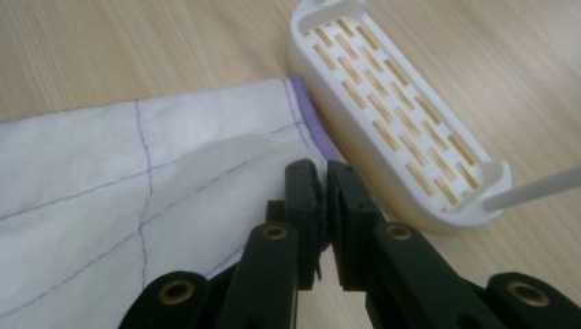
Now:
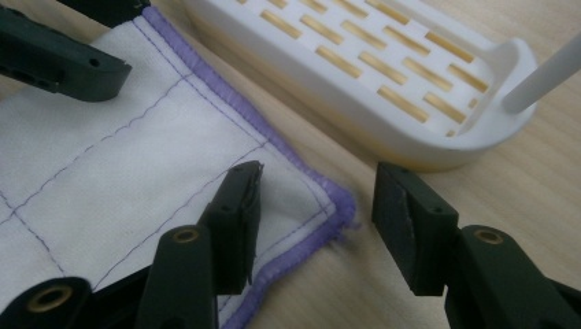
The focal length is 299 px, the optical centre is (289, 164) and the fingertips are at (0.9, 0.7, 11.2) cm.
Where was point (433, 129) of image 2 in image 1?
[435, 203]
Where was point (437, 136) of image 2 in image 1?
[436, 209]
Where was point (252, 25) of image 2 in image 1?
[336, 91]
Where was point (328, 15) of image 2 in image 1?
[387, 99]
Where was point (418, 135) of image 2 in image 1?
[424, 204]
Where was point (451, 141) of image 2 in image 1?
[443, 215]
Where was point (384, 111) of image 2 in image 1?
[407, 181]
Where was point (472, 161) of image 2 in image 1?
[453, 232]
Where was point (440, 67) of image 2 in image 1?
[451, 162]
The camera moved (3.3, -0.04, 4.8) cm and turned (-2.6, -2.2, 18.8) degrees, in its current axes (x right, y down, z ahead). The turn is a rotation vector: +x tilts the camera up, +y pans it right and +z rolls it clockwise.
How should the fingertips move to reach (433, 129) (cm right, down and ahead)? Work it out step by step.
Match in image 1: (435, 203)
Lens distortion: small
Corrected for the turn = (435, 203) rotated by (2.6, 2.2, -18.8) degrees = (452, 138)
Shift in x = 452 - 433 = 19 px
Pixels from centre = 452 - 289 = 163 px
Depth = (focal length * move right - pixels from centre * move ahead) / shift = (299 * 3.3 - 163 * 4.8) / 19 = (986.7 - 782.4) / 19 = 204.3 / 19 = 10.8 cm
Right of the camera = (x - centre x) * depth / focal length = (433 - 289) * 10.8 / 299 = 5.2 cm
Down from the camera = (y - centre y) * depth / focal length = (129 - 164) * 10.8 / 299 = -1.3 cm
From the fingertips = (right, down, depth) - fingertips = (5.2, -1.3, 10.8) - (0.9, 0.7, 11.2) = (4.3, -2.0, -0.4) cm
Would the fingertips close on that exact spot? no
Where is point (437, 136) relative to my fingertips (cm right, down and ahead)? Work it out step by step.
Match in image 1: (436, 209)
Lens distortion: small
Corrected for the turn = (436, 209) rotated by (2.6, 2.2, -18.8) degrees = (455, 144)
Shift in x = 455 - 437 = 18 px
Pixels from centre = 455 - 289 = 166 px
Depth = (focal length * move right - pixels from centre * move ahead) / shift = (299 * 3.3 - 166 * 4.8) / 18 = (986.7 - 796.8) / 18 = 189.9 / 18 = 10.6 cm
Right of the camera = (x - centre x) * depth / focal length = (437 - 289) * 10.6 / 299 = 5.2 cm
Down from the camera = (y - centre y) * depth / focal length = (136 - 164) * 10.6 / 299 = -1.0 cm
From the fingertips = (right, down, depth) - fingertips = (5.2, -1.0, 10.6) - (0.9, 0.7, 11.2) = (4.3, -1.7, -0.6) cm
Would the fingertips close on that exact spot? no
